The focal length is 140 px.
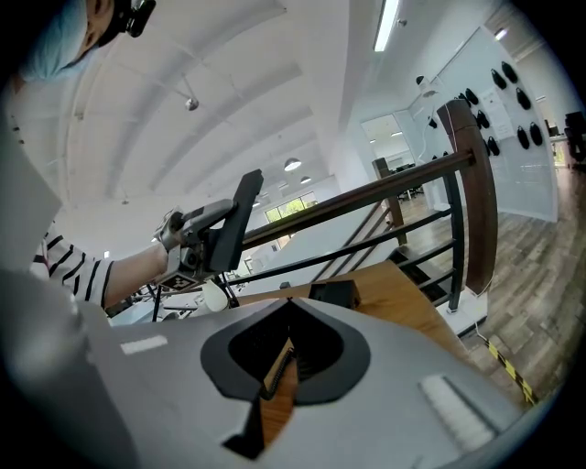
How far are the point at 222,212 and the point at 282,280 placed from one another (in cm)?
247.6

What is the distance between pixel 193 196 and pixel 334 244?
570.7 centimetres

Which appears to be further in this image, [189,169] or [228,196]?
[228,196]

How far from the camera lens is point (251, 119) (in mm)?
2903

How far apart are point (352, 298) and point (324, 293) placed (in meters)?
0.076

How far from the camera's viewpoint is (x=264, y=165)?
506.4cm

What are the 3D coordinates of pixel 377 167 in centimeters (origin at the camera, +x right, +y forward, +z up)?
(119.4, 163.8, 88.1)

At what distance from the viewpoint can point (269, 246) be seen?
5462 mm

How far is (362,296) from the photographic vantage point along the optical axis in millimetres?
401

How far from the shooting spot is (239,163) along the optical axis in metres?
4.461

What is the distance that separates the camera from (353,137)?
2612 mm

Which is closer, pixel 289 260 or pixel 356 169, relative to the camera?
pixel 289 260

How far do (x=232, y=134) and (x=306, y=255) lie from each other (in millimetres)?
3648

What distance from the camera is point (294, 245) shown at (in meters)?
2.315

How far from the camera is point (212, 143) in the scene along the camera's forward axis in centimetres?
315.6

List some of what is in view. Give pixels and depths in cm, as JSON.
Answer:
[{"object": "handset", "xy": [241, 215], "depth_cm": 20.7}]

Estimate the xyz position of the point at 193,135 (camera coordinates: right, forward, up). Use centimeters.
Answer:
(-241.7, 260.1, 237.3)

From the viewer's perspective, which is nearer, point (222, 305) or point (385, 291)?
point (385, 291)
